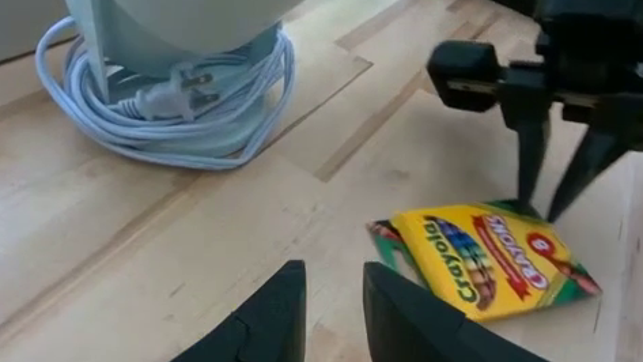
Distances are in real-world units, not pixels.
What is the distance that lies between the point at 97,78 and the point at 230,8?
0.09 meters

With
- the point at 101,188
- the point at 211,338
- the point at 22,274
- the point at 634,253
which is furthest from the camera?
the point at 634,253

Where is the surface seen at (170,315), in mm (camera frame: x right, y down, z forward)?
(-66, 59, 187)

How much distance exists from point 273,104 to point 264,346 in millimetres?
230

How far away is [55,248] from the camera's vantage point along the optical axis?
0.19m

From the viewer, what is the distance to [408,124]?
33.6 centimetres

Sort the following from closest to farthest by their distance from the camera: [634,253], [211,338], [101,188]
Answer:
1. [211,338]
2. [101,188]
3. [634,253]

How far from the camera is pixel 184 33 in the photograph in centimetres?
20.0

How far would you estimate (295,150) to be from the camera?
28.4 centimetres

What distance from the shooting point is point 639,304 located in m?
0.27

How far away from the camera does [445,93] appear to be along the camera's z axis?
336 millimetres

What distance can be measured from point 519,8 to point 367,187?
41.7 centimetres

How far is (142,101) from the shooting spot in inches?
8.81

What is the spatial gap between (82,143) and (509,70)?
26.2 cm

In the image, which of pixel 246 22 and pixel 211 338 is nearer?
pixel 211 338

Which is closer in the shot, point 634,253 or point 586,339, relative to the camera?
point 586,339

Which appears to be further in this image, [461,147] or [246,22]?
[461,147]

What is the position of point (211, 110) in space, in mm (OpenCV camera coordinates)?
(-61, -38, 240)

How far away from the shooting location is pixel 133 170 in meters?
0.24

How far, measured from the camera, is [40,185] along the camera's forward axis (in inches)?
8.42

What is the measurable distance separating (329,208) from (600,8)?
172 millimetres

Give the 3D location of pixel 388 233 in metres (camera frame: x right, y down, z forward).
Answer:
(0.037, 0.030, 0.254)

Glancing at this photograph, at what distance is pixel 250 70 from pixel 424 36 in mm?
258
